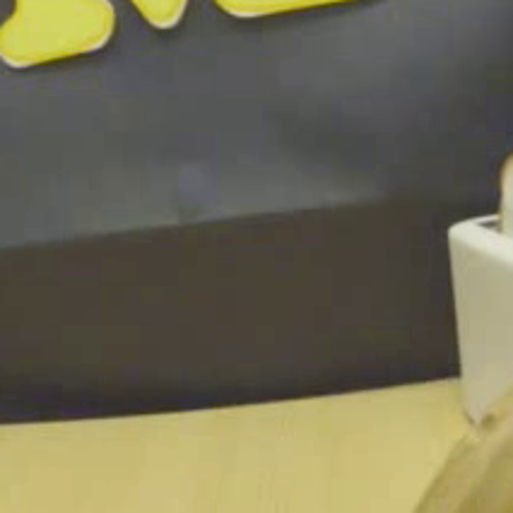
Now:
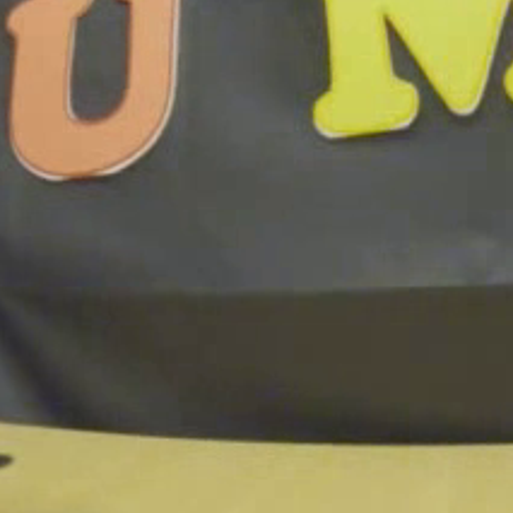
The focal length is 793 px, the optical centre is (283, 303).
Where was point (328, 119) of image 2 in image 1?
[13, 45]
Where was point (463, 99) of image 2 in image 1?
[164, 11]
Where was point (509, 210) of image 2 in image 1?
[220, 133]
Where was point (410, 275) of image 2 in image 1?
[112, 217]
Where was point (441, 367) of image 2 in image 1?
[160, 320]
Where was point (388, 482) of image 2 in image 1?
[115, 459]
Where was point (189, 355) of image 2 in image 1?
out of view
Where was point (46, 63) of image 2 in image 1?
out of view
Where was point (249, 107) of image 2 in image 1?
out of view
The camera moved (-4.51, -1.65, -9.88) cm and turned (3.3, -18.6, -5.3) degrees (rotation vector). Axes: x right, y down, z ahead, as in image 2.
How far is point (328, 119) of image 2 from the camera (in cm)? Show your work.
In image 1: (13, 45)
Lens distortion: too large to triangulate
Depth by eye ≈ 79.3 cm
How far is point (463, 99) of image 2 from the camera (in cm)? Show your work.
In image 1: (164, 11)
Lens distortion: too large to triangulate
Depth by eye ≈ 71.8 cm
